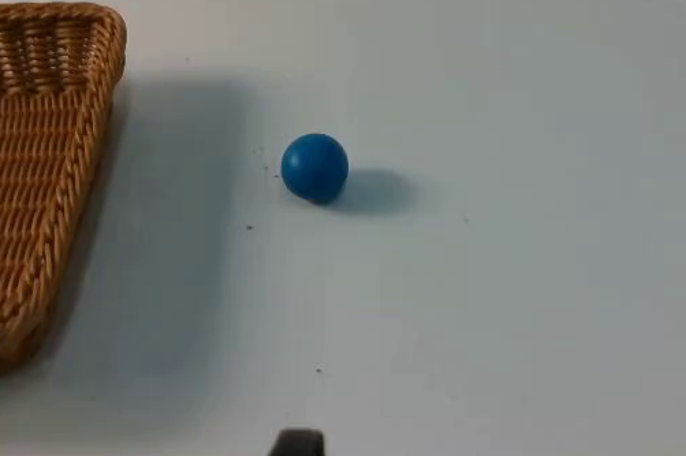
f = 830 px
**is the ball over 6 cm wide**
No

